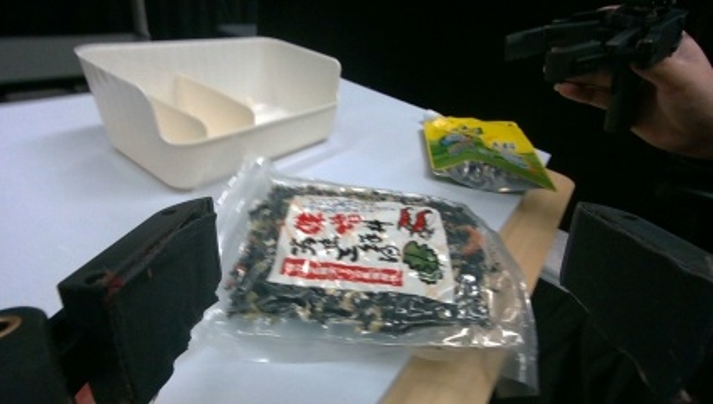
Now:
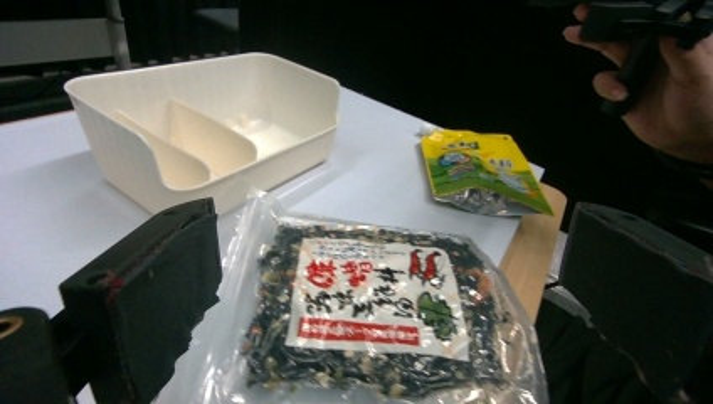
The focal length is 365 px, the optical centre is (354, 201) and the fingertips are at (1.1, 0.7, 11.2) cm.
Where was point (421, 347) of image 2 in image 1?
[404, 288]
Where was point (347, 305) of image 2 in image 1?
[332, 249]
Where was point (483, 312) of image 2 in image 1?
[472, 262]
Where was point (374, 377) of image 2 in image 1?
[354, 313]
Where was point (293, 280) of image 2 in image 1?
[281, 227]
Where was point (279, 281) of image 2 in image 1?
[268, 229]
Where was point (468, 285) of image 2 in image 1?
[458, 238]
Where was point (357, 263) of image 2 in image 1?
[346, 215]
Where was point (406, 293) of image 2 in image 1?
[392, 241]
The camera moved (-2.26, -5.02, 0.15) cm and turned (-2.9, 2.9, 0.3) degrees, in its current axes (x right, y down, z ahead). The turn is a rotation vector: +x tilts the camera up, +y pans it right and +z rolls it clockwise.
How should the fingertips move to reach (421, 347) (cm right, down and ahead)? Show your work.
Match in image 1: (404, 288)
Lens distortion: small
Corrected for the turn = (404, 288) rotated by (2.9, -2.9, -0.3) degrees = (385, 268)
Disparity in y = 268 − 347 = -79 px
Pixels from centre = 268 − 201 = 67 px
Depth = (focal length × move down − pixels from centre × move ahead) / disparity = (365 × (-5.02) − 67 × 0.15) / (-79) = (-1832.3 − 10.05) / (-79) = -1842.35 / (-79) = 23.3 cm
Right of the camera = (x − centre x) × depth / focal length = (421 − 354) × 23.3 / 365 = 4.3 cm
Down from the camera = (y − centre y) × depth / focal length = (347 − 201) × 23.3 / 365 = 9.3 cm
Offset = (right, down, depth) − fingertips = (4.3, 9.3, 23.3) − (1.1, 0.7, 11.2) = (3.2, 8.6, 12.1) cm
Would closing now pinch that exact spot? no
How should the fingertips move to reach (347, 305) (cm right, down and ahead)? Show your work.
Match in image 1: (332, 249)
Lens distortion: small
Corrected for the turn = (332, 249) rotated by (2.9, -2.9, -0.3) degrees = (314, 231)
Disparity in y = 231 − 305 = -74 px
Pixels from centre = 231 − 201 = 30 px
Depth = (focal length × move down − pixels from centre × move ahead) / disparity = (365 × (-5.02) − 30 × 0.15) / (-74) = (-1832.3 − 4.5) / (-74) = -1836.8 / (-74) = 24.8 cm
Right of the camera = (x − centre x) × depth / focal length = (347 − 354) × 24.8 / 365 = -0.5 cm
Down from the camera = (y − centre y) × depth / focal length = (305 − 201) × 24.8 / 365 = 7.1 cm
Offset = (right, down, depth) − fingertips = (-0.5, 7.1, 24.8) − (1.1, 0.7, 11.2) = (-1.6, 6.4, 13.6) cm
Would closing now pinch that exact spot? no
